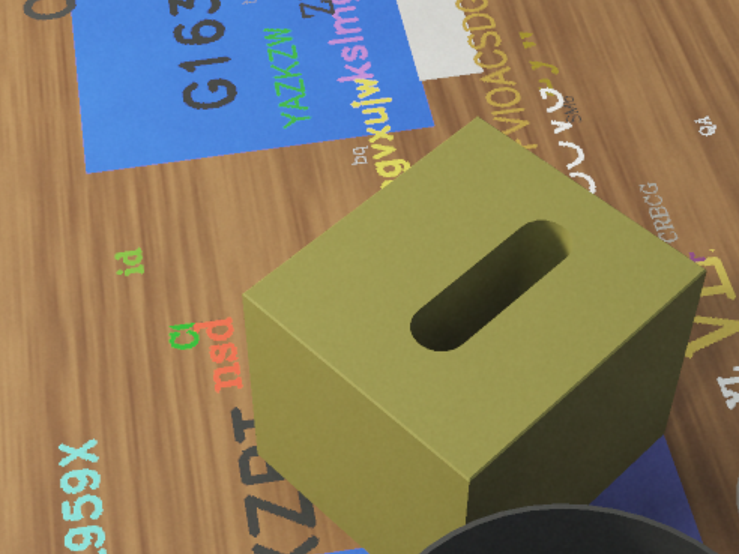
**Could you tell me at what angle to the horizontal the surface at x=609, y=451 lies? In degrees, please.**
90 degrees.

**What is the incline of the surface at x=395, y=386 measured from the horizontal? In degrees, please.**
0 degrees.

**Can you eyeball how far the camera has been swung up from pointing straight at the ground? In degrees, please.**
39 degrees.

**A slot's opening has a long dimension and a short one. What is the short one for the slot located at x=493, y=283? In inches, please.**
0.6 inches.

